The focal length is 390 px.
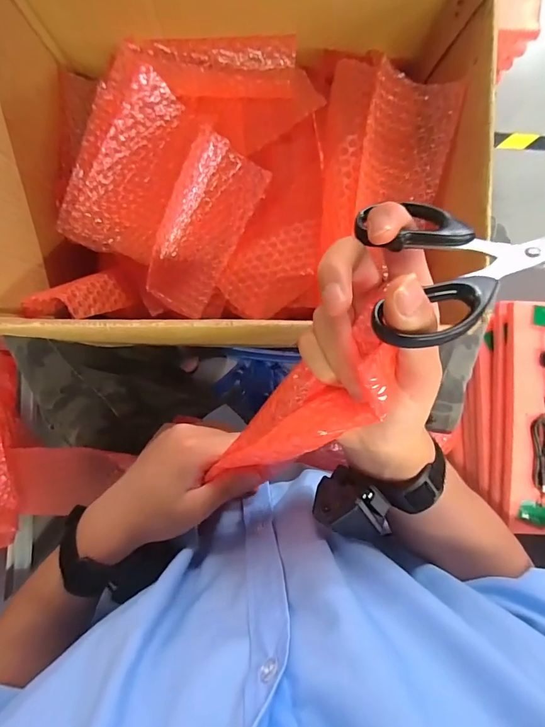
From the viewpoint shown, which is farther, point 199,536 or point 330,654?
point 199,536

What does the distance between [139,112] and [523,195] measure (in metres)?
1.088

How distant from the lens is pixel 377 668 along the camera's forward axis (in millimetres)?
186

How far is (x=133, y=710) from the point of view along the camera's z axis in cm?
20.1

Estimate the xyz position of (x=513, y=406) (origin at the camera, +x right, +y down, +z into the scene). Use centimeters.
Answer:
(51.6, 9.1, 83.3)

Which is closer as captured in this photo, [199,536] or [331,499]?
[331,499]

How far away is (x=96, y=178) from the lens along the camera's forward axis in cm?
38.9

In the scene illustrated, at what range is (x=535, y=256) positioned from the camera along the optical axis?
18.9 cm

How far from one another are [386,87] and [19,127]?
12.90 inches

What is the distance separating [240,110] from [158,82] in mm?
84

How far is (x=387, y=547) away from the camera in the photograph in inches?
13.34

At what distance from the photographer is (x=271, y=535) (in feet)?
0.989

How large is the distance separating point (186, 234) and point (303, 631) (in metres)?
0.352

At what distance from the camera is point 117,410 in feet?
1.596

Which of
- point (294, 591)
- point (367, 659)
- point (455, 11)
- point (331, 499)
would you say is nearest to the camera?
point (367, 659)

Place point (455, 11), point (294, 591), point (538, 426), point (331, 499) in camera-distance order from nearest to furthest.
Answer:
point (294, 591)
point (331, 499)
point (455, 11)
point (538, 426)

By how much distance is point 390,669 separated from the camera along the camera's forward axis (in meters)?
0.186

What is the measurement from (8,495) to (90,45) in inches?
23.22

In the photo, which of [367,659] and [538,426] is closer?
[367,659]

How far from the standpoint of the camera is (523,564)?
327 millimetres

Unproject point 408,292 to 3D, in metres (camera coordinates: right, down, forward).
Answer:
(0.058, -0.030, 0.165)

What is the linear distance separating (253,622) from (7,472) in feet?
1.722

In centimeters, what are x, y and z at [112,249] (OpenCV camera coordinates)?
(-16.7, -11.9, 40.6)
